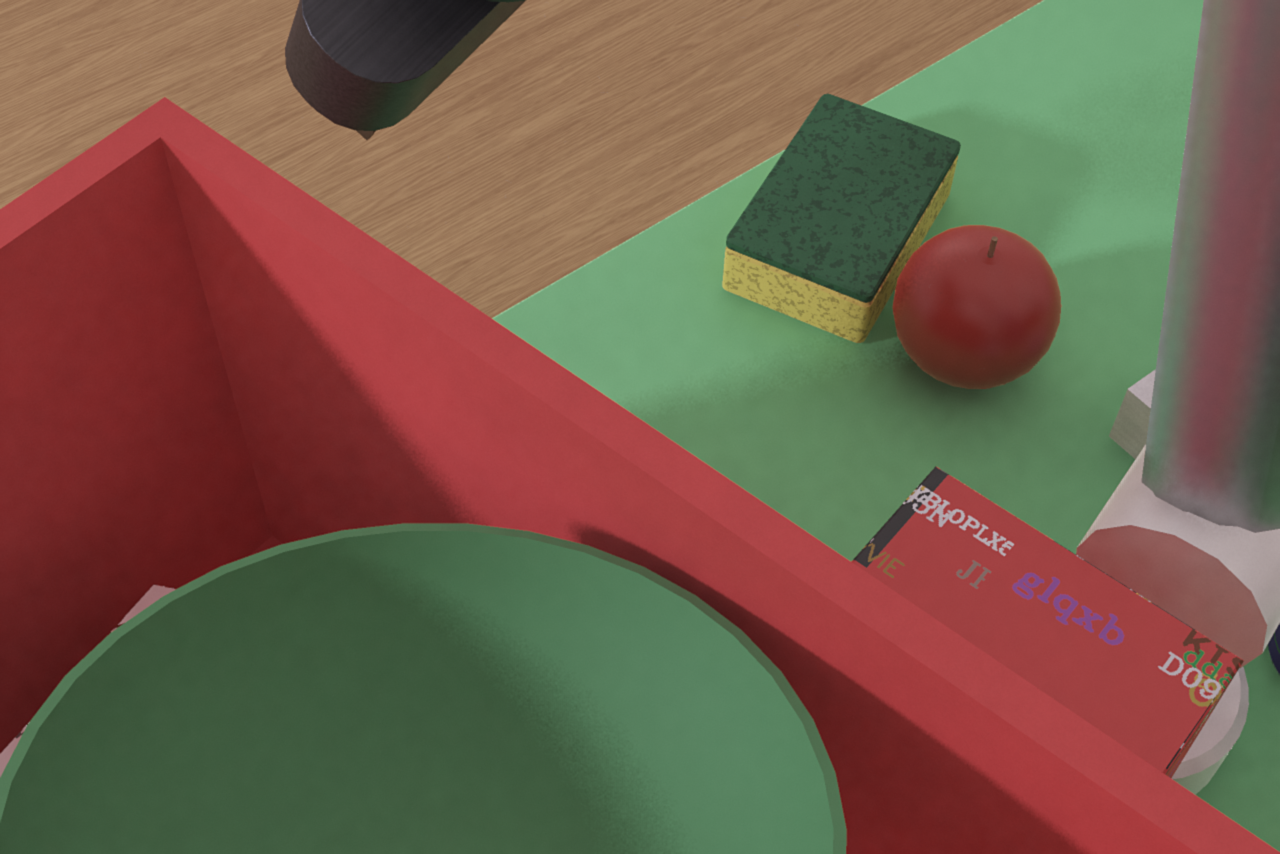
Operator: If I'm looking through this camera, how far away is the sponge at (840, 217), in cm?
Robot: 75.2 centimeters.
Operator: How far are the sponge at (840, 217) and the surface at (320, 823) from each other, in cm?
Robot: 39.9 centimeters.
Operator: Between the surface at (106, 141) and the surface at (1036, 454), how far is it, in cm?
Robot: 39.7 centimeters.
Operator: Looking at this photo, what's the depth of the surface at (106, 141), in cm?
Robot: 51.0 centimeters.
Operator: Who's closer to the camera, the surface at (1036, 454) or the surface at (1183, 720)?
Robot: The surface at (1183, 720).
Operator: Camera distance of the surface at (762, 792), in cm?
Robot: 43.1 centimeters.
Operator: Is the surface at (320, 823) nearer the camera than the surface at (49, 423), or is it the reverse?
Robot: The surface at (320, 823).
